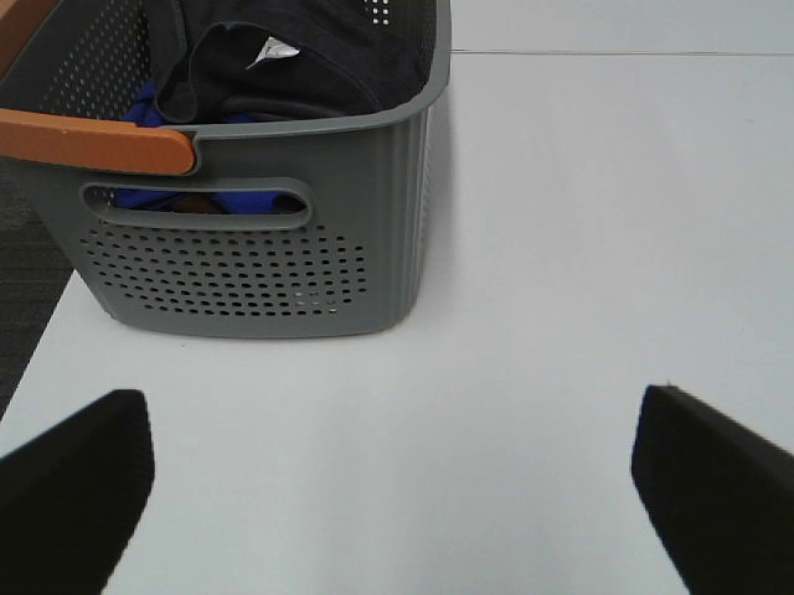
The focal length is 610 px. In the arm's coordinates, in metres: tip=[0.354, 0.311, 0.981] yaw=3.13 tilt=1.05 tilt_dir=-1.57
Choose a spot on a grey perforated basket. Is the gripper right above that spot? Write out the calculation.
Grey perforated basket: pixel (259, 247)
Going straight down, the gripper lands: below the picture
Error right in the picture: about -0.077 m
Error up in the picture: about 0.181 m
Picture right, in the arm's axes = (cos(yaw), sin(yaw)) = (cos(3.13), sin(3.13)) = (-1.000, 0.012)
Picture up, in the arm's axes = (-sin(yaw), cos(yaw)) = (-0.012, -1.000)
Move = error right * picture right + error up * picture up = -0.077 * (-1.000, 0.012) + 0.181 * (-0.012, -1.000) = (0.075, -0.182) m
Target = tip + move = (0.354, 0.311) + (0.075, -0.182) = (0.429, 0.129) m
Distance to move = sqrt(0.075^2 + (-0.182)^2) = 0.197 m
Lined up (within 0.02 m)? 0.197 >= 0.02, so no
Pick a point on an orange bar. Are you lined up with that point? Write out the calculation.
Orange bar: pixel (93, 140)
Going straight down, the gripper lands: below the picture
Error right in the picture: about -0.140 m
Error up in the picture: about 0.178 m
Picture right, in the arm's axes = (cos(yaw), sin(yaw)) = (cos(3.13), sin(3.13)) = (-1.000, 0.012)
Picture up, in the arm's axes = (-sin(yaw), cos(yaw)) = (-0.012, -1.000)
Move = error right * picture right + error up * picture up = -0.140 * (-1.000, 0.012) + 0.178 * (-0.012, -1.000) = (0.138, -0.180) m
Target = tip + move = (0.354, 0.311) + (0.138, -0.180) = (0.492, 0.131) m
Distance to move = sqrt(0.138^2 + (-0.180)^2) = 0.227 m
Lined up (within 0.02 m)? 0.227 >= 0.02, so no
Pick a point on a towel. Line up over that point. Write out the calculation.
Towel: pixel (297, 63)
Going straight down, the gripper lands: below the picture
Error right in the picture: about -0.072 m
Error up in the picture: about 0.357 m
Picture right, in the arm's axes = (cos(yaw), sin(yaw)) = (cos(3.13), sin(3.13)) = (-1.000, 0.012)
Picture up, in the arm's axes = (-sin(yaw), cos(yaw)) = (-0.012, -1.000)
Move = error right * picture right + error up * picture up = -0.072 * (-1.000, 0.012) + 0.357 * (-0.012, -1.000) = (0.068, -0.358) m
Target = tip + move = (0.354, 0.311) + (0.068, -0.358) = (0.422, -0.047) m
Distance to move = sqrt(0.068^2 + (-0.358)^2) = 0.364 m
Lined up already (within 0.02 m)? 0.364 >= 0.02, so no
